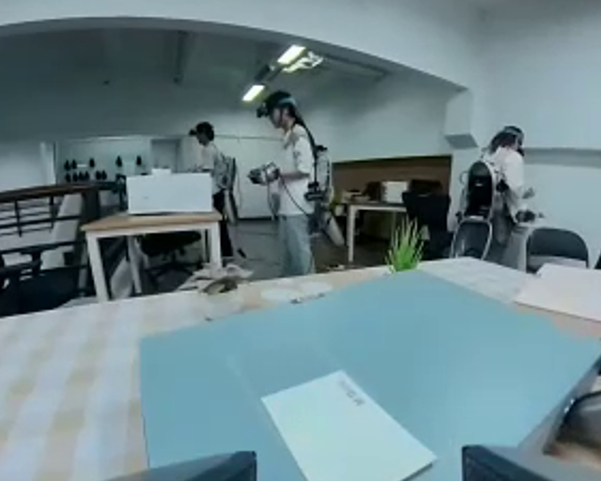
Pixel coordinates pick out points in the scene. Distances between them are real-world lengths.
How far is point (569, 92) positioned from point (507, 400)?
326.9 centimetres

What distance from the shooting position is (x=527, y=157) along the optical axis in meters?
2.665

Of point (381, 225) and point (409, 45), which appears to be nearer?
point (409, 45)

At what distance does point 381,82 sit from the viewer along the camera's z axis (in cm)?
461.1

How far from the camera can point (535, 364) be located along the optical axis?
0.176 metres

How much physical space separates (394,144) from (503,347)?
4662 mm

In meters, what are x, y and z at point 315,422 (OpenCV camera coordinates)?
(0.006, 0.096, 0.154)

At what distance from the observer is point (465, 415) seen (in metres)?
0.144

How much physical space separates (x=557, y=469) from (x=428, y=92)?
451.3 centimetres

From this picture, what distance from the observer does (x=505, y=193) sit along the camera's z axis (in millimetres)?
2085

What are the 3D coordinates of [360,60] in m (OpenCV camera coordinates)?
(0.495, -1.651, 2.775)

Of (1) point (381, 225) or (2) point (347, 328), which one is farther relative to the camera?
(1) point (381, 225)

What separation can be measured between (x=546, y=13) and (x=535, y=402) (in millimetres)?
3701

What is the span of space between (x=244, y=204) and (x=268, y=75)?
2.592m

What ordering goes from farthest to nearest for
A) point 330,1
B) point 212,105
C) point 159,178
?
point 212,105
point 330,1
point 159,178

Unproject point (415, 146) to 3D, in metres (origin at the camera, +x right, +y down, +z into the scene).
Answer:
(1.490, -1.284, 4.072)

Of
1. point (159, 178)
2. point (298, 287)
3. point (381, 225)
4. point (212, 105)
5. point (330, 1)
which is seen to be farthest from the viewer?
point (212, 105)

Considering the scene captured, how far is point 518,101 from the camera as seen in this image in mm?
2620

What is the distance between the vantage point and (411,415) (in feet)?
0.493

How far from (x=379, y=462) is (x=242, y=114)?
23.323 ft

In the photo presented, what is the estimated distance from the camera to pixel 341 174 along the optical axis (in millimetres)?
5810

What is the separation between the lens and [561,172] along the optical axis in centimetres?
234.7

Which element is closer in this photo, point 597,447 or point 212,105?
point 597,447
